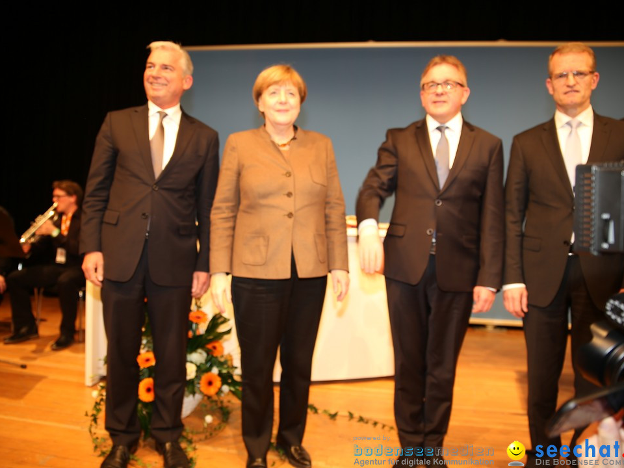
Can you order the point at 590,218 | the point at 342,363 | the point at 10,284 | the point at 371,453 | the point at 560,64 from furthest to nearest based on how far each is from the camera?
1. the point at 10,284
2. the point at 342,363
3. the point at 371,453
4. the point at 560,64
5. the point at 590,218

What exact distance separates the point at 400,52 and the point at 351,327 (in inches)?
128

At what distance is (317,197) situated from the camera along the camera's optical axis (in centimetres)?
231

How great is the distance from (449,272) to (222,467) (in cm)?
133

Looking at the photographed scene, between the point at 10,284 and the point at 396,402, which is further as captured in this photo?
the point at 10,284

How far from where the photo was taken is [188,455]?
2.57m

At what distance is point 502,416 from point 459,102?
74.0 inches

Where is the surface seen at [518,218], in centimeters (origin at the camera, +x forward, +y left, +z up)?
(228, -85, 6)

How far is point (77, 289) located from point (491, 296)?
3735 millimetres

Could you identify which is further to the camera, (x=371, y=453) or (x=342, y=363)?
(x=342, y=363)

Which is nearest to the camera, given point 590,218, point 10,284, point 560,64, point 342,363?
point 590,218

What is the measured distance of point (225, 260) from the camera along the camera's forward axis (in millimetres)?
2253

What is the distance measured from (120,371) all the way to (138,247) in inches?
21.9

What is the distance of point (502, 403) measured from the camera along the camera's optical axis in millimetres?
3392

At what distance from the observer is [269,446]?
2.42 meters

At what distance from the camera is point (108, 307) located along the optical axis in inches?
93.3

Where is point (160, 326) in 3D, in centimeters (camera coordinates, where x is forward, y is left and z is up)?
(240, 66, -40)

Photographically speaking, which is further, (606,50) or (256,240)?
(606,50)

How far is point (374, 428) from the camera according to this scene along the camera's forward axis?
294 cm

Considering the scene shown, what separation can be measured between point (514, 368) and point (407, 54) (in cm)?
323

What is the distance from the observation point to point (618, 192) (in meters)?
1.02

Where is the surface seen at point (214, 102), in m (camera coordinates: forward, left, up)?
(6.08, 1.07, 1.45)

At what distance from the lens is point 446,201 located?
88.3 inches
